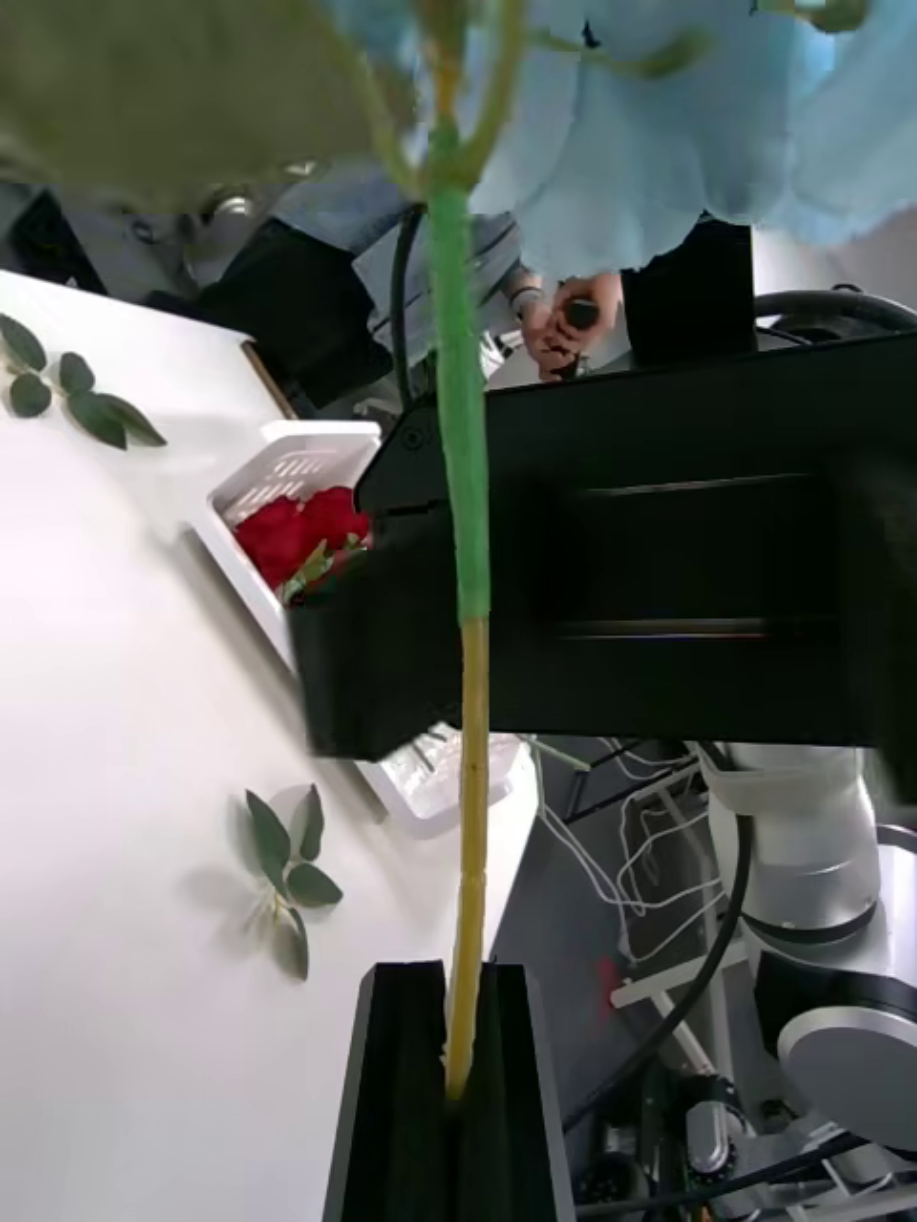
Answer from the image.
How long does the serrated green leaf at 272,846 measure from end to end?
Roughly 6.3 cm
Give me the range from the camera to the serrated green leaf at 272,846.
Roughly 51.7 cm
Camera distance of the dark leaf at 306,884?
Roughly 53.2 cm
